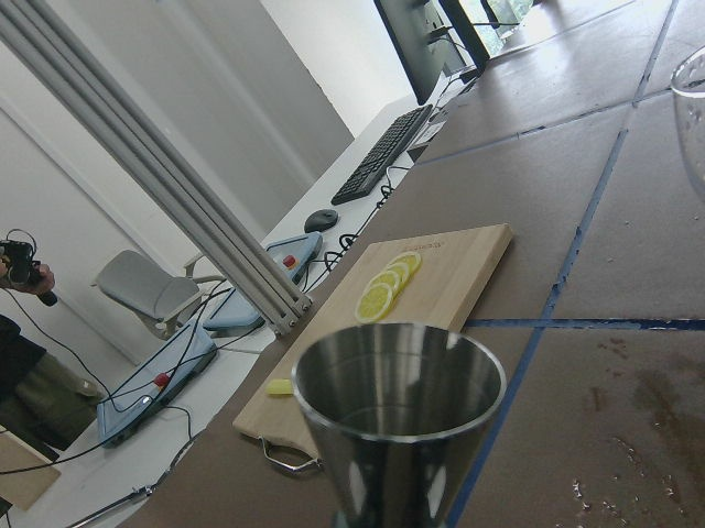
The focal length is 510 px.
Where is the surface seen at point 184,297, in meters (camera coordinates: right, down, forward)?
(-0.726, 0.136, 2.211)

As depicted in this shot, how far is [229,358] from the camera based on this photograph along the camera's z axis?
1.046m

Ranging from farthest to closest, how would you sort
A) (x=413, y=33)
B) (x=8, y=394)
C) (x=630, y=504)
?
(x=8, y=394) > (x=413, y=33) > (x=630, y=504)

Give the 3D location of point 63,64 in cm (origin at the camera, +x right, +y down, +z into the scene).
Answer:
(-32.2, -22.5, 56.8)

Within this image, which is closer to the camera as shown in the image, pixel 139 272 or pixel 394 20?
pixel 394 20

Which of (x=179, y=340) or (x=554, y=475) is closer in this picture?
(x=554, y=475)

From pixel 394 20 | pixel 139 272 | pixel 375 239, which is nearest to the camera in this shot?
pixel 375 239

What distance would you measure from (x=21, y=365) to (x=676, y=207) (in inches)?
61.39

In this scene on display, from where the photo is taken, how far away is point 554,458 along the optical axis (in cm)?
36.3

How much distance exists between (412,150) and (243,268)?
61.0 cm

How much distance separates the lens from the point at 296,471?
1.645 feet

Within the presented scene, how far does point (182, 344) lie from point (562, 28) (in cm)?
107.2

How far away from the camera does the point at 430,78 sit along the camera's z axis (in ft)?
3.856

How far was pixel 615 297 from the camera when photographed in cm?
44.2

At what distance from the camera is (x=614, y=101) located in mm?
703

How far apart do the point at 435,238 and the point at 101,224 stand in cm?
219.2

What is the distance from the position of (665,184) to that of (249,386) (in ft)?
1.776

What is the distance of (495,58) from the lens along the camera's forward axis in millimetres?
1167

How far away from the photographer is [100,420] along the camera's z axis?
1.101 meters

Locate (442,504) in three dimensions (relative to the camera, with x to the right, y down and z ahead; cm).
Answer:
(2.9, 7.7, 16.5)

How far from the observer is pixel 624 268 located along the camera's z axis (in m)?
0.460

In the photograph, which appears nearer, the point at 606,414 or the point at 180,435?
the point at 606,414

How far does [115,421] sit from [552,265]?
93.5 cm
